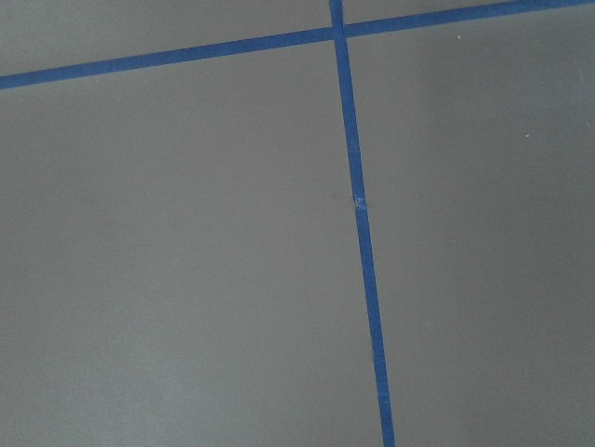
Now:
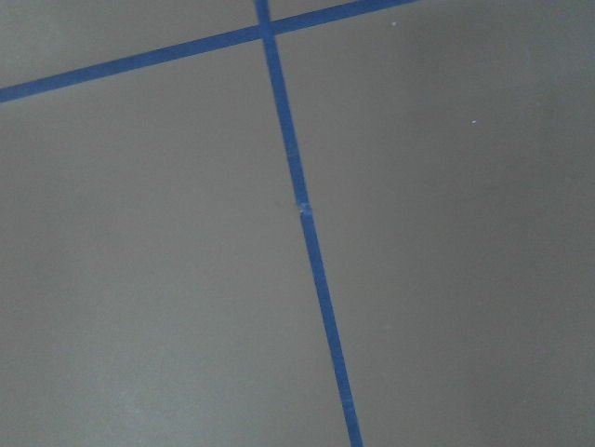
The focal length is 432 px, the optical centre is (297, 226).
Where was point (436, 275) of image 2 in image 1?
[479, 277]
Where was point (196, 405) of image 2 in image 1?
[237, 386]
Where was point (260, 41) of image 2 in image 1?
[333, 42]
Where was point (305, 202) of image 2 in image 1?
[361, 197]
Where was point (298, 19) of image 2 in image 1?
[371, 24]
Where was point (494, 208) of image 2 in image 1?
[539, 217]
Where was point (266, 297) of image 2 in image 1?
[315, 285]
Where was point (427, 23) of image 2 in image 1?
[490, 39]
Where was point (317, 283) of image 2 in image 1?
[365, 276]
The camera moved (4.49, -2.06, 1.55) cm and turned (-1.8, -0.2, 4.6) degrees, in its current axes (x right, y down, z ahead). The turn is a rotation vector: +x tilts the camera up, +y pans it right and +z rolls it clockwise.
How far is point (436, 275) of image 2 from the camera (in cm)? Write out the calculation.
Same point in image 1: (479, 277)
Lens distortion: small
Corrected for the turn = (479, 277) rotated by (1.8, 0.2, -4.6) degrees = (483, 249)
Parallax in x = 483 − 436 = 47 px
Pixels from centre = 483 − 297 = 186 px
Depth = (focal length × move right − pixels from centre × move ahead) / parallax = (432 × 4.49 − 186 × 1.55) / 47 = (1939.68 − 288.3) / 47 = 1651.38 / 47 = 35.1 cm
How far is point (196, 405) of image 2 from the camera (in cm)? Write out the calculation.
Same point in image 1: (237, 386)
Lens distortion: small
Corrected for the turn = (237, 386) rotated by (1.8, 0.2, -4.6) degrees = (252, 375)
Parallax in x = 252 − 196 = 56 px
Pixels from centre = 252 − 297 = -45 px
Depth = (focal length × move right − pixels from centre × move ahead) / parallax = (432 × 4.49 − (-45) × 1.55) / 56 = (1939.68 − (-69.75)) / 56 = 2009.43 / 56 = 35.9 cm
